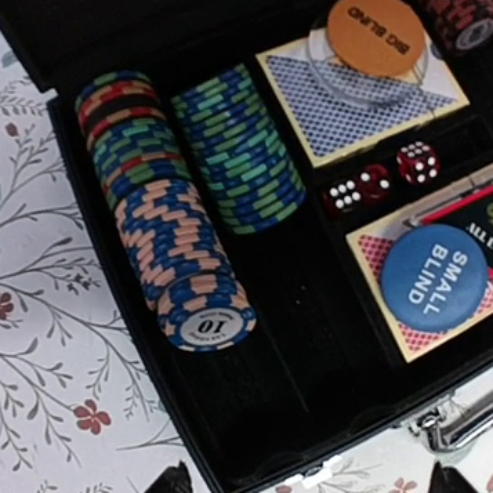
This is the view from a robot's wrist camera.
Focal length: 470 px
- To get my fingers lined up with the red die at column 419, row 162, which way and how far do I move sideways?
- 51 mm right
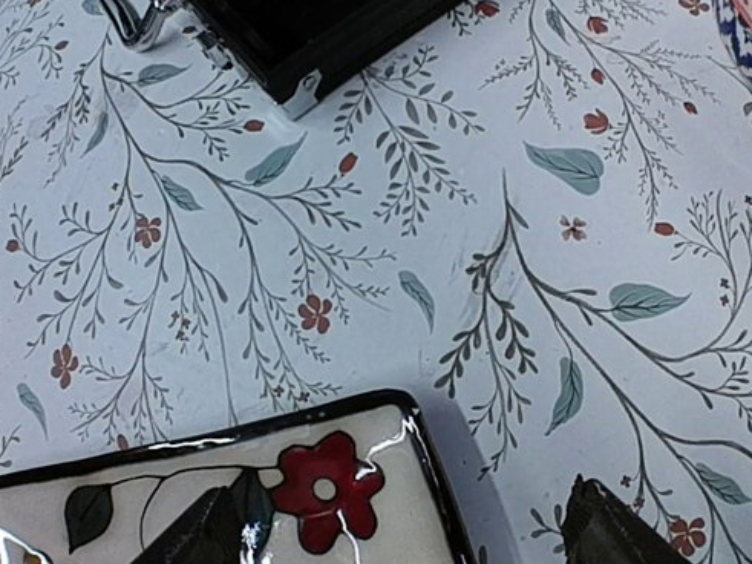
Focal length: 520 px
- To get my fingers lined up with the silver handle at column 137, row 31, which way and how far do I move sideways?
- 147 mm left
